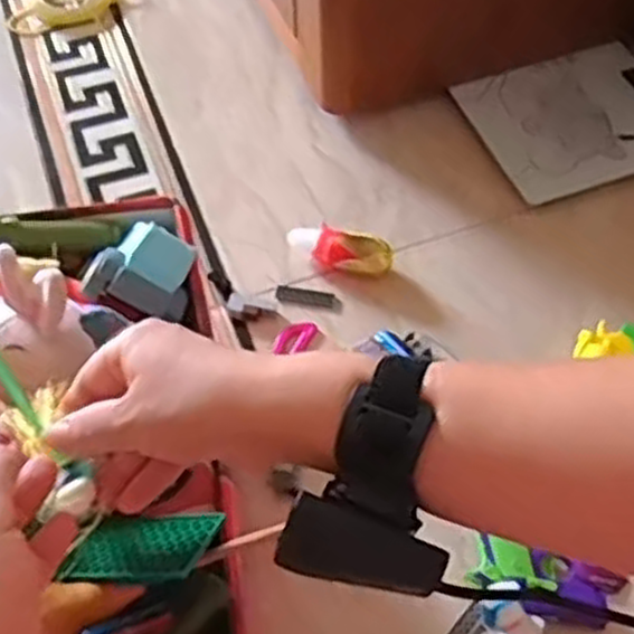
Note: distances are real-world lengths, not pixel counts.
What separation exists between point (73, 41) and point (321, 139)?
0.38 m

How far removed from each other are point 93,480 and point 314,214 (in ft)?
1.89

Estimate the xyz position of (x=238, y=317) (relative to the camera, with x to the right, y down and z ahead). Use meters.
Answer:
(-0.081, -0.001, 0.917)

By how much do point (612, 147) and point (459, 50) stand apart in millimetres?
328

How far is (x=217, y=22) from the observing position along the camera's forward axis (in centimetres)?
123.1

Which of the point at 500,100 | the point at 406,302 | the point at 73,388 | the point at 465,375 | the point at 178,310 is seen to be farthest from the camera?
the point at 500,100

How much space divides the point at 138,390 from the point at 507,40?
100.2 centimetres

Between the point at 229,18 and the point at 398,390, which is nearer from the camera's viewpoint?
the point at 398,390

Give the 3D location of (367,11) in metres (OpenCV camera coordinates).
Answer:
(0.058, -0.351, 0.987)

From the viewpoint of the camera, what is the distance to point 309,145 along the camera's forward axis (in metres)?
1.07

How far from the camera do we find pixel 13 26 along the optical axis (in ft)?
3.95

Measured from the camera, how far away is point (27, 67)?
1152 millimetres

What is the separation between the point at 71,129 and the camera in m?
1.09

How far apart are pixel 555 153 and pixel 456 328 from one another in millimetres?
268

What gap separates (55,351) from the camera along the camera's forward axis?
54.9 cm

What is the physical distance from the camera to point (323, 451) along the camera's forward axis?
38.3cm

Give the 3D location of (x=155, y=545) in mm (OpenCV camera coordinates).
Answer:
(-87, 123, 487)

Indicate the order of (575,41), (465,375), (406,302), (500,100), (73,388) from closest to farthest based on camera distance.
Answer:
(465,375) < (73,388) < (406,302) < (500,100) < (575,41)

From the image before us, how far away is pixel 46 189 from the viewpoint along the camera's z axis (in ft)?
3.32

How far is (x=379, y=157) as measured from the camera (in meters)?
1.03

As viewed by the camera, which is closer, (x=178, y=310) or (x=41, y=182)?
(x=178, y=310)

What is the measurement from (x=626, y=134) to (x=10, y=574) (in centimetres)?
92.7

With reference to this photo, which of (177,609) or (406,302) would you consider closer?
(177,609)
